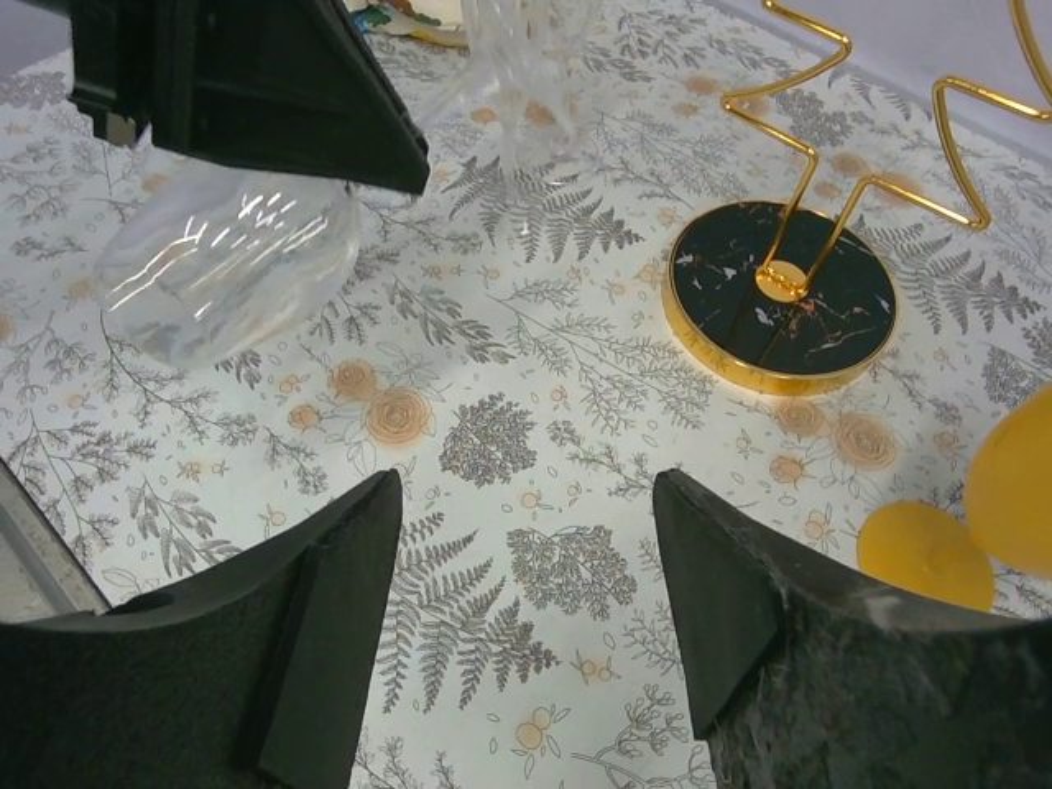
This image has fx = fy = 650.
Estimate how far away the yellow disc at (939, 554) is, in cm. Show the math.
Physical span ≈ 7.1 cm
Endpoints: (863, 529), (991, 572)
Span in the image = √((991 - 863)² + (572 - 529)²) = 135 px
Depth = focal length × physical span / span in the image = 650 × 7.1 / 135 = 34.2 cm
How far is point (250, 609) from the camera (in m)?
0.074
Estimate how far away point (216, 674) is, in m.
0.064
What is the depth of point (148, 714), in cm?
5.6
